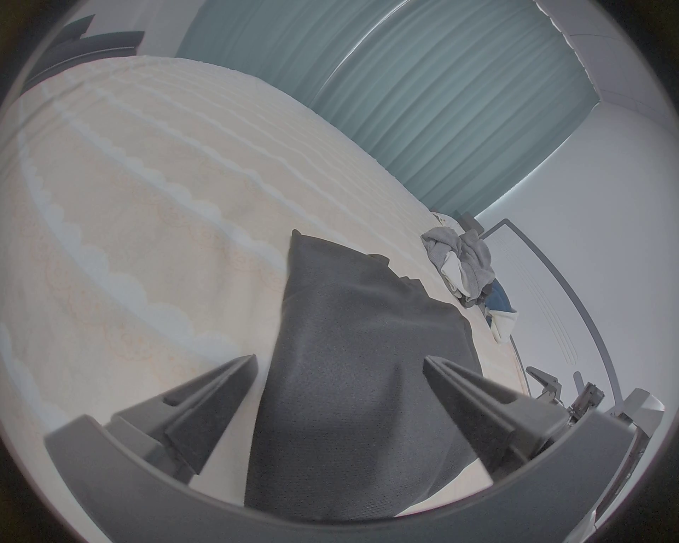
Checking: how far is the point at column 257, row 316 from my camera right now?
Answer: Around 10.0 centimeters
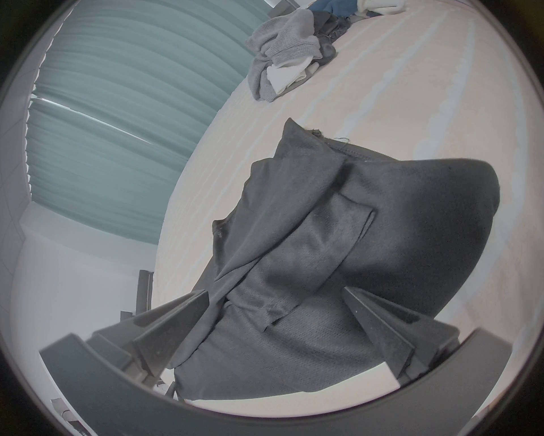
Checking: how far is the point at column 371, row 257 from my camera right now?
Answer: Around 7.4 centimeters
